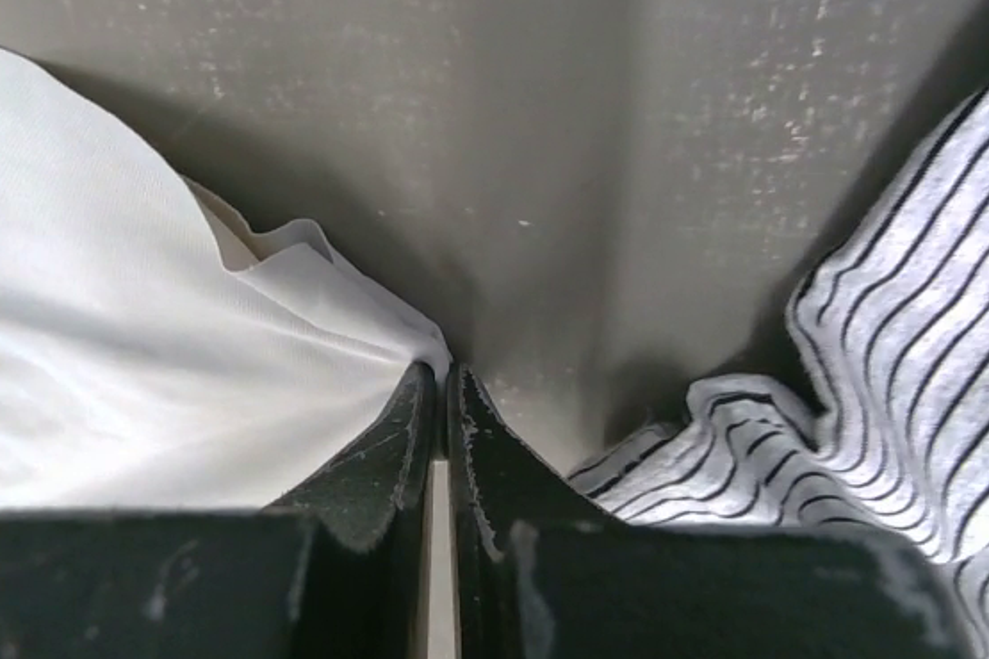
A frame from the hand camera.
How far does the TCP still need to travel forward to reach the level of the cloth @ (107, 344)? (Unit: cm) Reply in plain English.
The along-axis distance from the fingertips to the cloth @ (107, 344) works out to 1.2 cm.
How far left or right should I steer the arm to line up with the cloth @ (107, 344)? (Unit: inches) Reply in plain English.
The side-to-side move that centers the gripper on the cloth @ (107, 344) is 3.1 in left.
